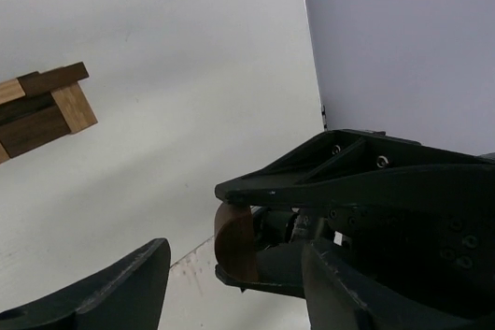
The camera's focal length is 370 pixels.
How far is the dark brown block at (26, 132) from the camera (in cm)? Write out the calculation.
True size ≈ 5.7 cm
Endpoints: (2, 143), (62, 118)
Apparent size = √((62 − 2)² + (143 − 118)²) = 65 px
Distance from the camera = focal length × true size ÷ apparent size = 370 × 5.7 ÷ 65 = 32.4 cm
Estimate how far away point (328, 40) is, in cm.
72.6
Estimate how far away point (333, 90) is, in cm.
76.8
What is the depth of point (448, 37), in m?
0.600
